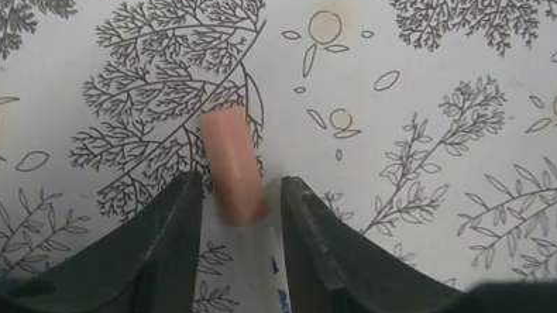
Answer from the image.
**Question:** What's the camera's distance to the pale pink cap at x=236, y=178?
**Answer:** It's 14.8cm away.

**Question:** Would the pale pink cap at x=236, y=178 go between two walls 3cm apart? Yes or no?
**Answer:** yes

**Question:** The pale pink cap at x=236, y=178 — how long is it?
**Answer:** I make the pale pink cap at x=236, y=178 about 3.2cm.

